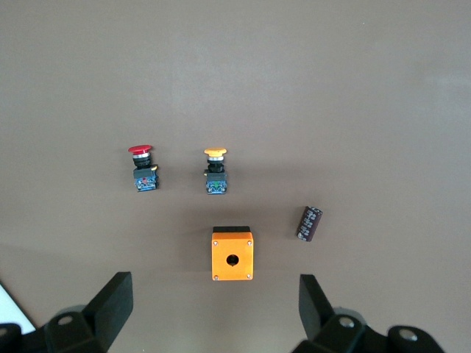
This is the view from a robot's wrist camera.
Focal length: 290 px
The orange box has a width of 7.1 centimeters.
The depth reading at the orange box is 48.8 centimeters.
